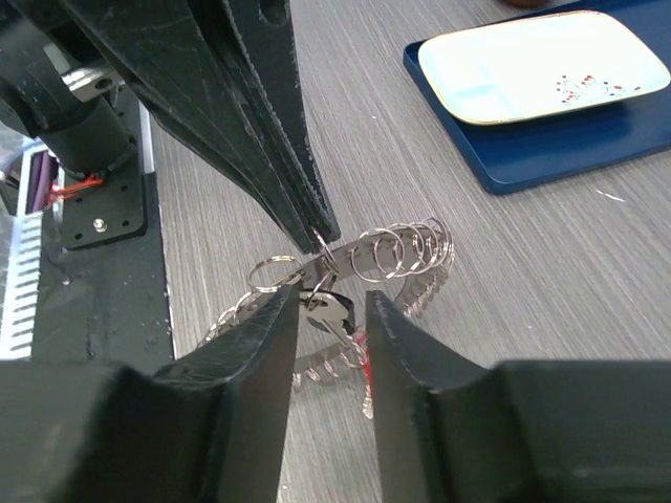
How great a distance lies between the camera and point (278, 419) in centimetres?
9.8

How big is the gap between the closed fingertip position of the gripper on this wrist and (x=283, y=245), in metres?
0.191

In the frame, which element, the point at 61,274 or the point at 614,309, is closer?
the point at 614,309

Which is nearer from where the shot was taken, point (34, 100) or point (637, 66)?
point (34, 100)

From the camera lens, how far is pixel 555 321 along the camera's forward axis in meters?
0.291

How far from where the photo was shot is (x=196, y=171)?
0.379m

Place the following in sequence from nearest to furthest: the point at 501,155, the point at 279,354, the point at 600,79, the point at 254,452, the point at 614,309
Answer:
1. the point at 254,452
2. the point at 279,354
3. the point at 614,309
4. the point at 501,155
5. the point at 600,79

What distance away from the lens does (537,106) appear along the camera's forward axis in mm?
382

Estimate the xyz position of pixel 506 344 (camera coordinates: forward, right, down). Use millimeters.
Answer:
(285, 118, 65)

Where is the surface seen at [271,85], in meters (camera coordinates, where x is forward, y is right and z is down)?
(0.107, -0.017, -0.043)

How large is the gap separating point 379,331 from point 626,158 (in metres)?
0.360

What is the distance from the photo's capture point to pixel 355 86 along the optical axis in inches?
16.70

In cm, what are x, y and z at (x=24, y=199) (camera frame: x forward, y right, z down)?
(37.5, -28.9, -4.8)

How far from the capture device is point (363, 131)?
39.2 centimetres

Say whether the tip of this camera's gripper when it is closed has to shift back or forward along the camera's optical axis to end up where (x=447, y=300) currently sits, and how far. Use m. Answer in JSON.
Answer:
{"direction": "forward", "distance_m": 0.154}

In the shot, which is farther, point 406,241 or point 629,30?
point 629,30

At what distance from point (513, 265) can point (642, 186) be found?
14.3cm

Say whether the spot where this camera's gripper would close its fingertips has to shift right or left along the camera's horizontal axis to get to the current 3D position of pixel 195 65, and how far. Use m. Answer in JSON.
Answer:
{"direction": "left", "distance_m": 0.030}

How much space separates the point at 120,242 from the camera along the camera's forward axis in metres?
0.343

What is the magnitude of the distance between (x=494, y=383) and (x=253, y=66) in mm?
94

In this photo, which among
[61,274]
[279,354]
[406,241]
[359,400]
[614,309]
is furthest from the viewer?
[61,274]

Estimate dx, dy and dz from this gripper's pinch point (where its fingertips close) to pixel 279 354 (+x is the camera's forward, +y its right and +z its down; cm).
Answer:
(-5.4, -1.1, 0.6)

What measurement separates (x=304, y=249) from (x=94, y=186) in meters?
0.310

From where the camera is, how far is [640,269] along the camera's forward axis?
30.7 centimetres

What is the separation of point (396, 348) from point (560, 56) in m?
0.444

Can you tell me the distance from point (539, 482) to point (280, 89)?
103 mm

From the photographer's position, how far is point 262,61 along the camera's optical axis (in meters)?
0.102
